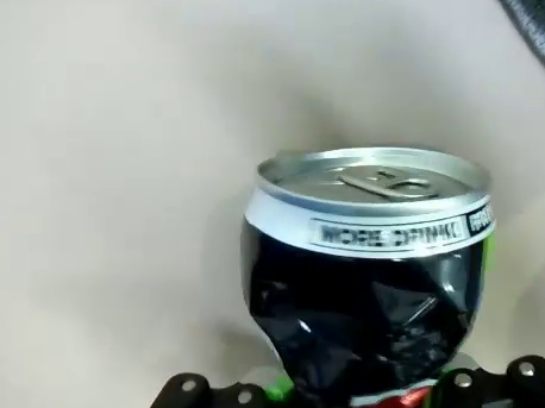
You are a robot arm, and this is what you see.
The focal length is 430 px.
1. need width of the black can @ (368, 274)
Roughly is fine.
56 millimeters
